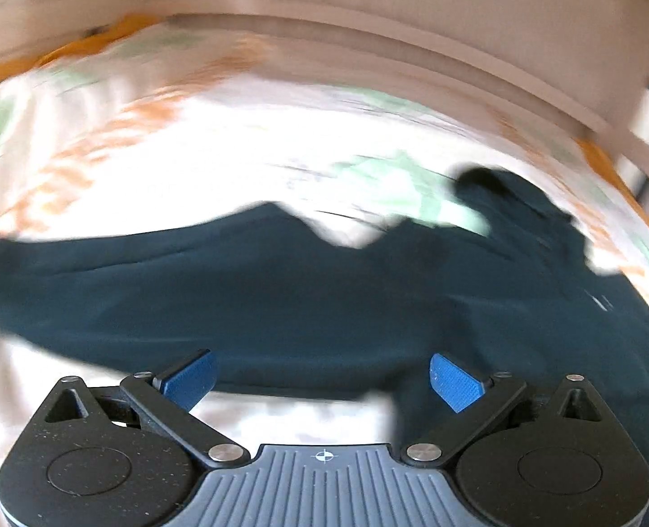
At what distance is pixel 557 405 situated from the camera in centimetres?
6.8

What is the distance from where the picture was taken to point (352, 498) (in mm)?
48

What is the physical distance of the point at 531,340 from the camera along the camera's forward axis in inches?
9.47

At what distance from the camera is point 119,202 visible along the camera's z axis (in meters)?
0.274

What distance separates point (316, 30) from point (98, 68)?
71.4 centimetres

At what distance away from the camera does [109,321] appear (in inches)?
6.84

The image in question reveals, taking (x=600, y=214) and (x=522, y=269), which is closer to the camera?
(x=522, y=269)

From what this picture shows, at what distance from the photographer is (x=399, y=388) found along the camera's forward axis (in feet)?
0.600

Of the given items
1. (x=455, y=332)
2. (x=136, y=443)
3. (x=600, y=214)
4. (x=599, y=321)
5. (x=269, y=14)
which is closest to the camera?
(x=136, y=443)

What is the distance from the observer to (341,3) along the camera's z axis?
847mm

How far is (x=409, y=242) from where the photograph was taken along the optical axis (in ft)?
0.978

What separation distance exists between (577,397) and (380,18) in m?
1.138

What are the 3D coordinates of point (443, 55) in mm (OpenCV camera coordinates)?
(394, -694, 904)

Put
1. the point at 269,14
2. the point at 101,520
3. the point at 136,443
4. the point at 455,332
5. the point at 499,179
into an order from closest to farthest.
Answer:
1. the point at 101,520
2. the point at 136,443
3. the point at 455,332
4. the point at 499,179
5. the point at 269,14

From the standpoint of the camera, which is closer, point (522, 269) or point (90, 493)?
point (90, 493)

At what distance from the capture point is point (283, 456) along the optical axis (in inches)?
2.32

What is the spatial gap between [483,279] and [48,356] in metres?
0.353

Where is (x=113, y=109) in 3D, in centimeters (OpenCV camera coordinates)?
(-34.2, -25.6, 42.6)

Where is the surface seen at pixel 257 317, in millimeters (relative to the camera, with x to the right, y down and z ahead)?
(-39, 31, 191)

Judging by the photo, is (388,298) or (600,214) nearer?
(388,298)

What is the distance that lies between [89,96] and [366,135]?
0.475 m

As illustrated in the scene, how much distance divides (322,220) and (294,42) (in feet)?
3.010

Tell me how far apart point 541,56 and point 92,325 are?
1.401 m
